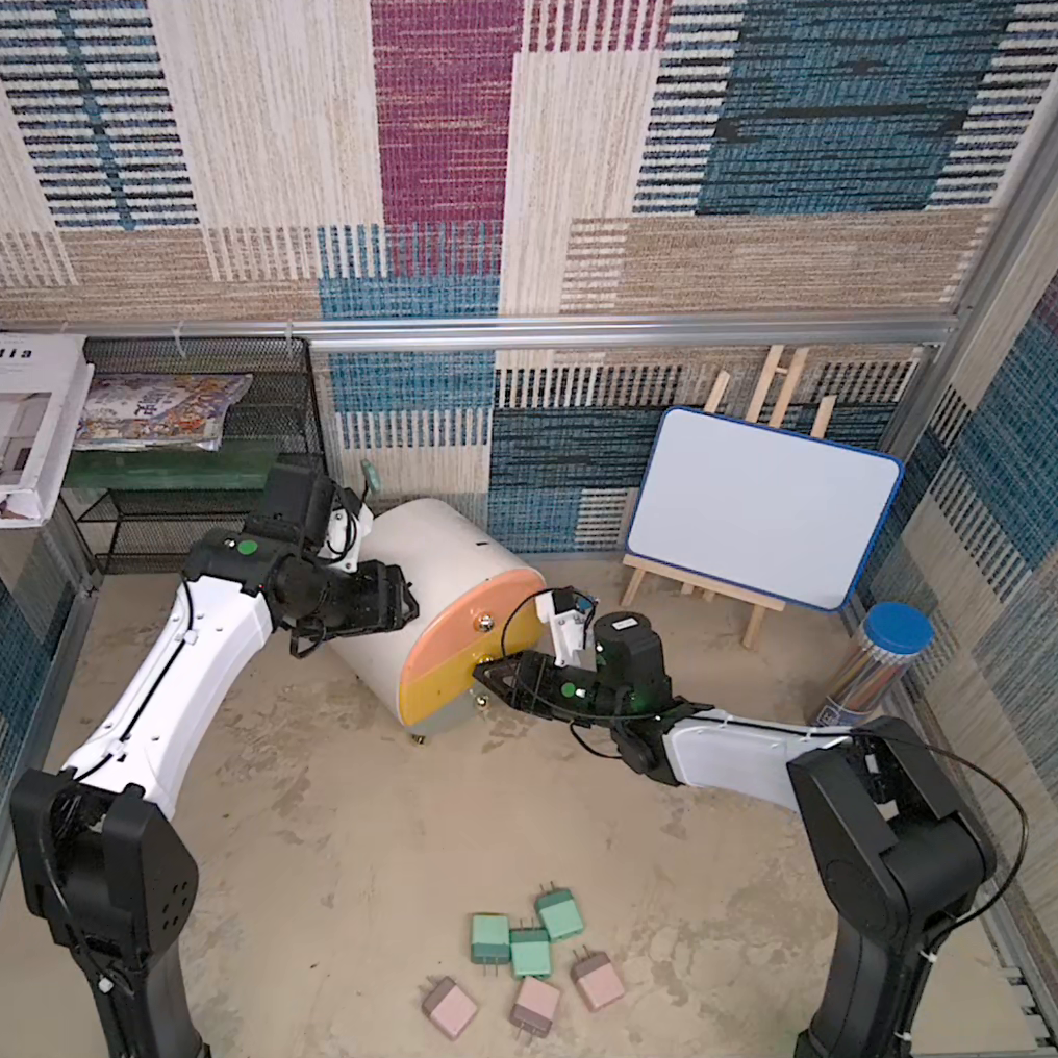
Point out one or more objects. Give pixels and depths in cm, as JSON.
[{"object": "green plug cube one", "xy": [561, 917], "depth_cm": 86.5}, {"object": "green plug cube three", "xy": [530, 946], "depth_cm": 84.6}, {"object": "black wire shelf rack", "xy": [127, 509], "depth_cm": 117.0}, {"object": "colourful snack bag", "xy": [123, 408], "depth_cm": 86.0}, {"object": "white board on easel", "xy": [794, 519], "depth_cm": 98.9}, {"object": "blue lid pencil canister", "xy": [895, 633], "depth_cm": 87.6}]
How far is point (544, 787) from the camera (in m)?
0.988
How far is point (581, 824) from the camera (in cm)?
95.6
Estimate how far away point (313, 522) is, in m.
0.687
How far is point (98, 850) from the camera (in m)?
0.524
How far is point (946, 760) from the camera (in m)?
1.039
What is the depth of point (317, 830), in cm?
95.4
